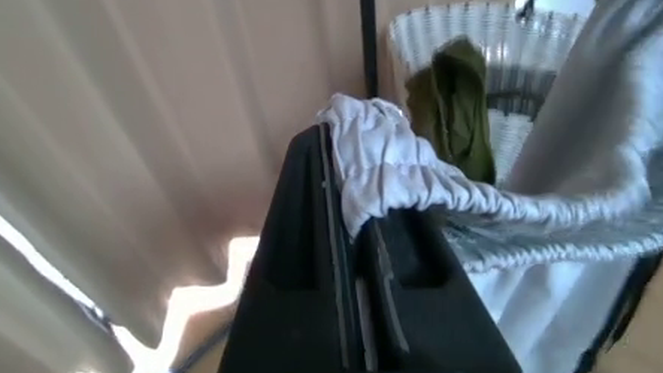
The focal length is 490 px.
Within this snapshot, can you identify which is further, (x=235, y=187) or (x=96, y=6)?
(x=235, y=187)

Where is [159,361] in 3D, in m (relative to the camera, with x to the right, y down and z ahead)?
(-0.362, 0.367, 1.017)

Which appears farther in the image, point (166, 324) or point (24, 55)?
point (166, 324)

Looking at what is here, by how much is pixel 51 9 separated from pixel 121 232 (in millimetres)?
417

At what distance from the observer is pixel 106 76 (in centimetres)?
64.6

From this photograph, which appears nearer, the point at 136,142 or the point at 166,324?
the point at 136,142

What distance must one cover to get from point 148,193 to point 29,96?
25.5cm

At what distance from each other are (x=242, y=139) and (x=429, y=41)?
43.4cm

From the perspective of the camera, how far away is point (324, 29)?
912mm

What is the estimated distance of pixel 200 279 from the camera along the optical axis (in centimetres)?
104.7

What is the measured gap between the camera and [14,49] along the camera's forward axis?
21.83 inches

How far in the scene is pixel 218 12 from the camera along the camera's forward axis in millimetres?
703

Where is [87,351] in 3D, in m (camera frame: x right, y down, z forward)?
(-0.451, 0.304, 0.885)

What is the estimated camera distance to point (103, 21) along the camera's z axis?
2.021ft

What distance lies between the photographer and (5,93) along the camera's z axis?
0.585 m

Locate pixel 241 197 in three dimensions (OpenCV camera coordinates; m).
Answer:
(-0.188, 0.022, 1.005)

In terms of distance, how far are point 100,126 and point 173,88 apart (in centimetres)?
13.2

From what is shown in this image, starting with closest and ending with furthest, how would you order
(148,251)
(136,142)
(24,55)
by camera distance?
1. (24,55)
2. (136,142)
3. (148,251)

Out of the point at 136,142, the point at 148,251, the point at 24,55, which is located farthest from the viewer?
the point at 148,251

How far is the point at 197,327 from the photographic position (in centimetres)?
105.7

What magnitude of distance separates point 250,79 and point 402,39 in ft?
1.048

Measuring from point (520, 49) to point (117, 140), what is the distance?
78.8 centimetres

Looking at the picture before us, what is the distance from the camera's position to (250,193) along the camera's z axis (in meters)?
1.011
